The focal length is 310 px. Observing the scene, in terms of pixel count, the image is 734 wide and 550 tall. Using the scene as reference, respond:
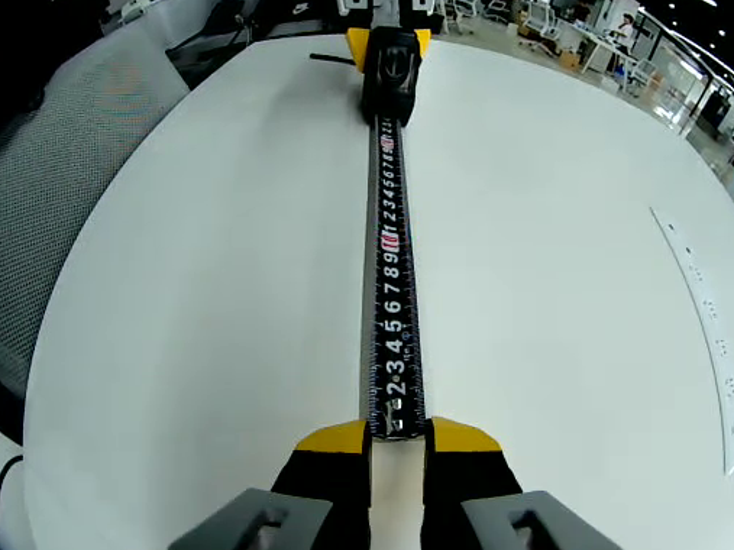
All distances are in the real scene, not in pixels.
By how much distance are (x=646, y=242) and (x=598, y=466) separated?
207mm

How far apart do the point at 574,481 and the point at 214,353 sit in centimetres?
19.9

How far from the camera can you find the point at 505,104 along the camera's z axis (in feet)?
0.962

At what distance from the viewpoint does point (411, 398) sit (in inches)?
4.71

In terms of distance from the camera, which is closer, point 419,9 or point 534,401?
point 534,401

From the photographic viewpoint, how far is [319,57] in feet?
1.190

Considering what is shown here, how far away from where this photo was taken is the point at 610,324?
0.151 meters

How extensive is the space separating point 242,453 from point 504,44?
14.574 ft

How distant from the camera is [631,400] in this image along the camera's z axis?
0.124 meters

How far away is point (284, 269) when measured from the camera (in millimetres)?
167

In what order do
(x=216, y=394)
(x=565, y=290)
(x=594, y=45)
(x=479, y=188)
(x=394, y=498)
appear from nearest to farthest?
1. (x=394, y=498)
2. (x=216, y=394)
3. (x=565, y=290)
4. (x=479, y=188)
5. (x=594, y=45)

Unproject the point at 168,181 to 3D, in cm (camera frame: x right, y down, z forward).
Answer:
(-16.7, -7.5, 20.8)

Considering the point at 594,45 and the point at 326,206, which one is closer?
the point at 326,206

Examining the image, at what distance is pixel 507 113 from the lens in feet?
0.917

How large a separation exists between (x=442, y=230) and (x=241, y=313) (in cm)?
12.8

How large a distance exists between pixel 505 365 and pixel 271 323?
12.2 cm

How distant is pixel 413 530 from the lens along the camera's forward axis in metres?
0.100

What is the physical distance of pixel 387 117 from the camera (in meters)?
0.234

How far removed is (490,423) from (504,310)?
2.49 inches

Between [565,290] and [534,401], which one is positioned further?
[565,290]

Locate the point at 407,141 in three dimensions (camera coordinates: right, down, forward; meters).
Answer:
(0.032, -0.111, 0.235)

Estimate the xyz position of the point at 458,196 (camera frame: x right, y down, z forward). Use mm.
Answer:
(63, -55, 202)

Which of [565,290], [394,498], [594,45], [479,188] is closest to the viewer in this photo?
[394,498]
